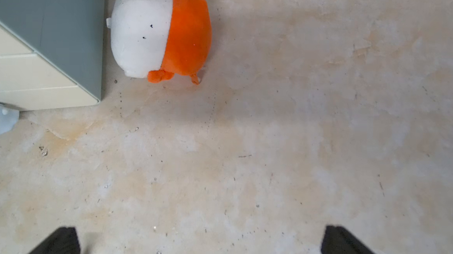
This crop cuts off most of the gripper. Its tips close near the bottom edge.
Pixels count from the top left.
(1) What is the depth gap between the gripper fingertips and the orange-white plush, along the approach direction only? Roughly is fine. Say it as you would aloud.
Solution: Fifteen centimetres.
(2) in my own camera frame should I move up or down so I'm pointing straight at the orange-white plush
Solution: Up.
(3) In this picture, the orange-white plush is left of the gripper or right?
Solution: Left.
